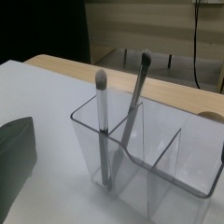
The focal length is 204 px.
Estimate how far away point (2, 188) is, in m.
0.065
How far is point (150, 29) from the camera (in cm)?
142.8
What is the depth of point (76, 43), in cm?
129.5
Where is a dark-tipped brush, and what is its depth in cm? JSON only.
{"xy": [136, 100], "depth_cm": 19.4}
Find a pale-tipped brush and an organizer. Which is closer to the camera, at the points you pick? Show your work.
Pale-tipped brush: at (101, 126), depth ≈ 16.6 cm
Organizer: at (147, 154), depth ≈ 24.1 cm
Depths: 16.6 < 24.1
Answer: pale-tipped brush
